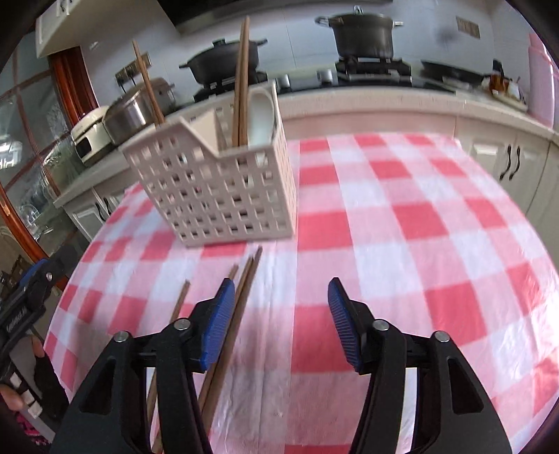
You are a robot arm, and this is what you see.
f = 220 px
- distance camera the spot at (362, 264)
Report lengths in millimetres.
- 185mm
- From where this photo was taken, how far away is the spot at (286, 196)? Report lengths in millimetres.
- 190mm
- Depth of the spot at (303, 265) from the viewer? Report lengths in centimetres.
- 20.0cm
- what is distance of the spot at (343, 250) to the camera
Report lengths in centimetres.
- 20.2cm
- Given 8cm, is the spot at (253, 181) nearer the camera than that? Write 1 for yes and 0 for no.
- 0
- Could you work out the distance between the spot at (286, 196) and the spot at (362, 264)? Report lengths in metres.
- 0.092m
